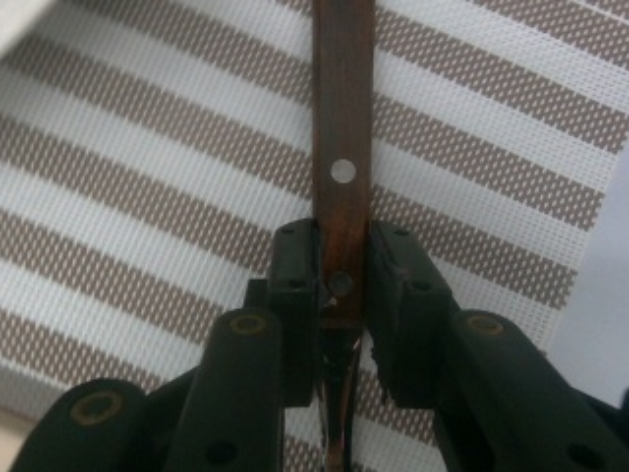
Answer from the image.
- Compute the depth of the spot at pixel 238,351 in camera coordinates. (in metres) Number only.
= 0.060
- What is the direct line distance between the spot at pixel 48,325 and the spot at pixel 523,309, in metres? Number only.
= 0.122
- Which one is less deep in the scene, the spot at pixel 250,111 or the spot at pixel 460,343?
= spot at pixel 460,343
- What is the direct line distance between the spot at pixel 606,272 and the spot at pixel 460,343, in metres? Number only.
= 0.075
